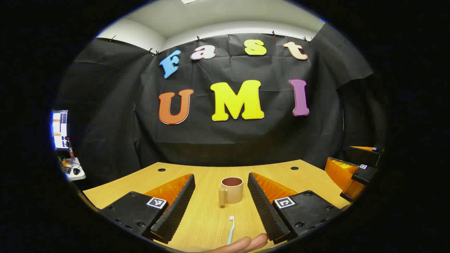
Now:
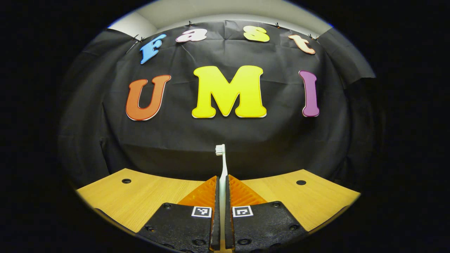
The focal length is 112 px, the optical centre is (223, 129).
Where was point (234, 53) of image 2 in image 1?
[238, 69]
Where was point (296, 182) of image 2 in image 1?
[291, 168]
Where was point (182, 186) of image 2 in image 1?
[205, 171]
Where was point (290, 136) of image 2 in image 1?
[285, 131]
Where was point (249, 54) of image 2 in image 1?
[250, 69]
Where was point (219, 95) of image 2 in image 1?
[230, 104]
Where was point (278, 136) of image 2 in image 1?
[275, 131]
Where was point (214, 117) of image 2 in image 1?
[228, 120]
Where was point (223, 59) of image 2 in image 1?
[230, 75]
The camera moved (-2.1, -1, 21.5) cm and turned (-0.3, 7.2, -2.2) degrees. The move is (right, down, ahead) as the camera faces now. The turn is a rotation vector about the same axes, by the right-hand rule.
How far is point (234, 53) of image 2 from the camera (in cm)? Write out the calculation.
Match in image 1: (238, 69)
Lens distortion: too large to triangulate
Estimated depth: about 48.3 cm
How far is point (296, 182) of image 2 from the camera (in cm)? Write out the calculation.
Match in image 1: (291, 168)
Lens distortion: too large to triangulate
Estimated depth: about 39.2 cm
